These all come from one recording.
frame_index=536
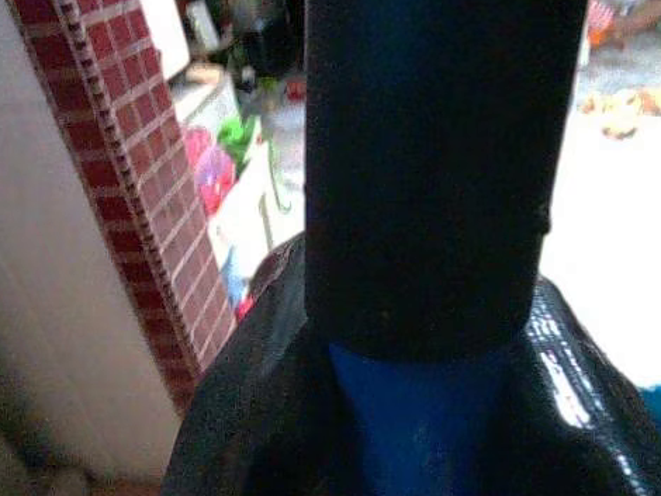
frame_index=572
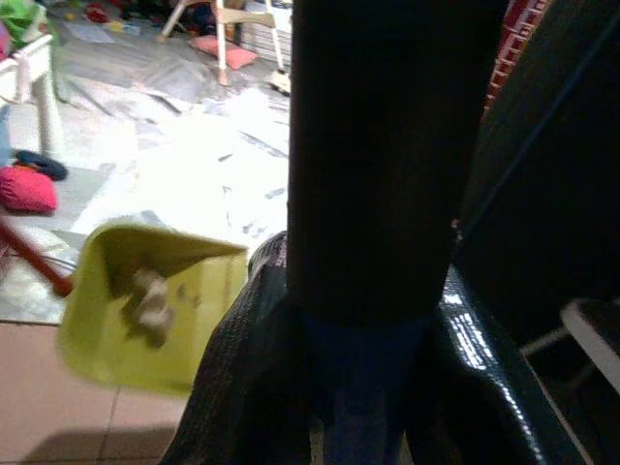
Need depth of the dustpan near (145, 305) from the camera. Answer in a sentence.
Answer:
It's about 60.3 cm away.
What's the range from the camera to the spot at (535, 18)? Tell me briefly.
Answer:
Around 62.9 cm.
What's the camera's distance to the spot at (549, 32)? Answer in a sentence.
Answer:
Its depth is about 64.2 cm.
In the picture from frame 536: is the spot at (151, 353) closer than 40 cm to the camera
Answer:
No.
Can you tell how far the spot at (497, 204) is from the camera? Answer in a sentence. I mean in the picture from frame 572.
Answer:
That's 85.1 cm.
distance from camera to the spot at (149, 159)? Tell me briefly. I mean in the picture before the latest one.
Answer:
77.0 cm or so.
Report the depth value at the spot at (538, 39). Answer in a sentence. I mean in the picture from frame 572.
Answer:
That's 64.6 cm.
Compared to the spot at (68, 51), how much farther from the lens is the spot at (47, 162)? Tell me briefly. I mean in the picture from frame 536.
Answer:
Roughly 9.7 cm farther from the camera.
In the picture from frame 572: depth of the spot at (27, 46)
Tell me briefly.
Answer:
About 102.3 cm from the camera.
